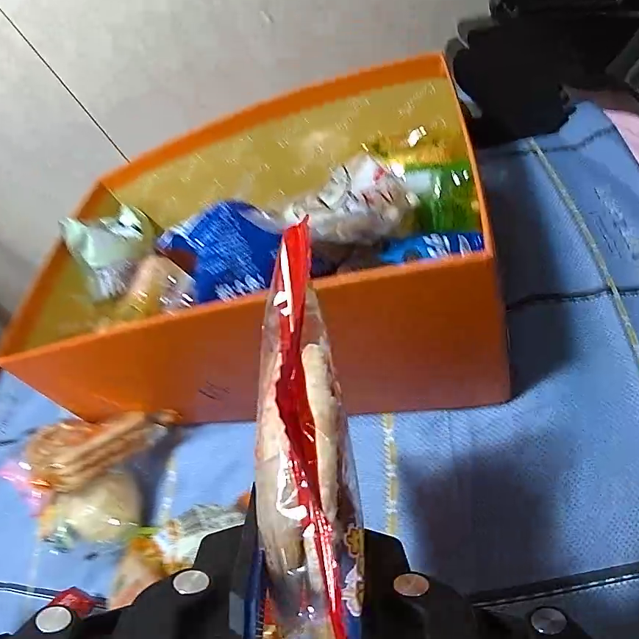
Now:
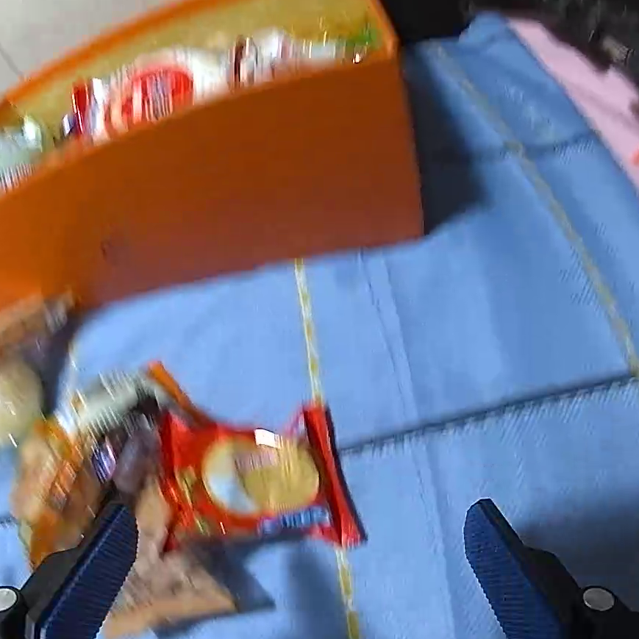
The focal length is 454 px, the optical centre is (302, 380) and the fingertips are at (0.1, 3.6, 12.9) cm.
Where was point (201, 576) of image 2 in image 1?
out of view
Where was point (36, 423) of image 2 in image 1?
[134, 536]
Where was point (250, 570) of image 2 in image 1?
out of view
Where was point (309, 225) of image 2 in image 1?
[399, 384]
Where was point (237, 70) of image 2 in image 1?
[331, 212]
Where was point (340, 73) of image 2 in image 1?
[436, 270]
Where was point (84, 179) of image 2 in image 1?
[181, 338]
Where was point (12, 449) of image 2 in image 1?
[112, 549]
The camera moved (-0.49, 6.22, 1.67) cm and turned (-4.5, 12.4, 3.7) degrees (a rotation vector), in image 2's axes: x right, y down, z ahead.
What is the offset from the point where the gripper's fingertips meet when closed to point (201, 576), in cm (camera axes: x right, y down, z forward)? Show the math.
Same point in image 1: out of view, so can't triangulate
Depth by eye ≈ 15.5 cm
Right of the camera ≈ -3.8 cm
Down from the camera ≈ 7.3 cm
Offset = (right, down, depth) − fingertips = (-3.8, 7.3, 15.5) − (0.1, 3.6, 12.9) = (-3.9, 3.7, 2.6) cm
If I closed now, would that point be between the fingertips? no
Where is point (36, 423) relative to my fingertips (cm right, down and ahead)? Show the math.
Same point in image 1: (134, 536)
Lens distortion: too large to triangulate
Depth by eye ≈ 23.6 cm
Right of the camera ≈ -15.9 cm
Down from the camera ≈ 2.6 cm
Offset = (right, down, depth) − fingertips = (-15.9, 2.6, 23.6) − (0.1, 3.6, 12.9) = (-16.0, -1.0, 10.7) cm
If I closed now, would that point be between the fingertips? no
